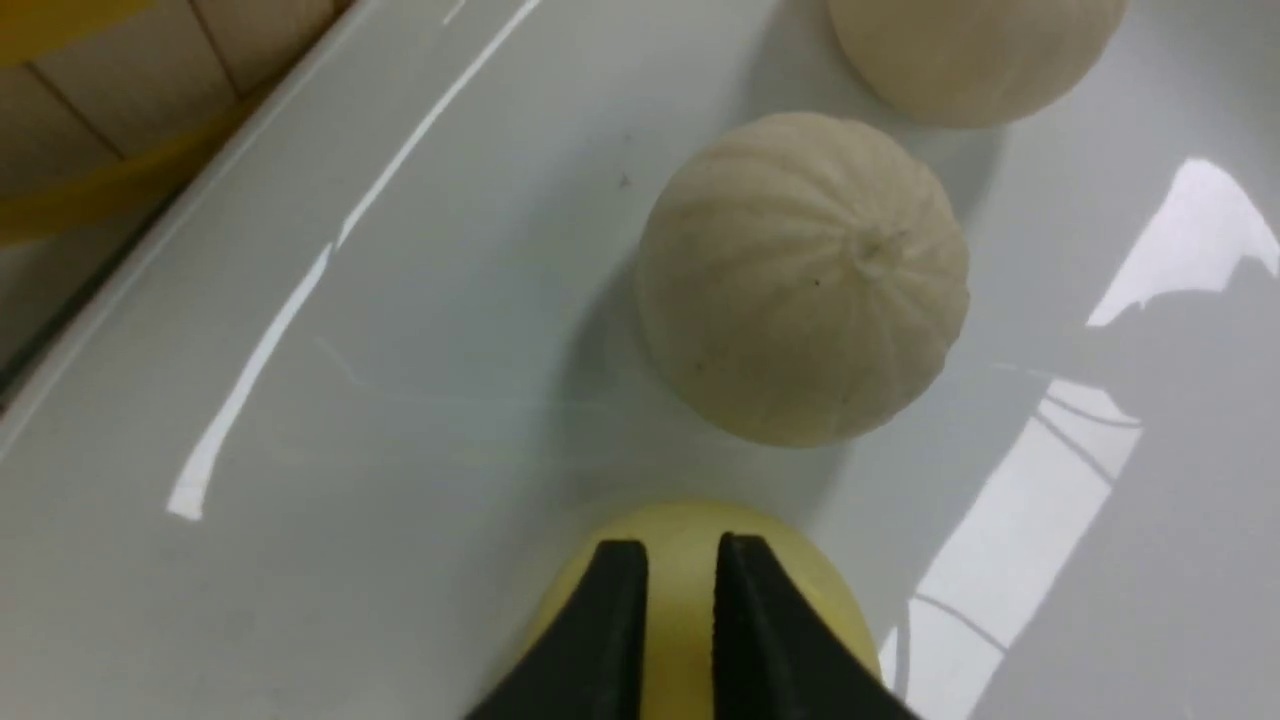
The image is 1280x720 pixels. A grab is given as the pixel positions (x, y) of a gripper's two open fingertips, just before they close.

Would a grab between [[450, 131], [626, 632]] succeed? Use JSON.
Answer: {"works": false, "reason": "misses"}

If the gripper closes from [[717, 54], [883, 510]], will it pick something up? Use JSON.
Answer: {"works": true}

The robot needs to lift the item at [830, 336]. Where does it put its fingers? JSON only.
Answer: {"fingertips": [[702, 82], [840, 506]]}

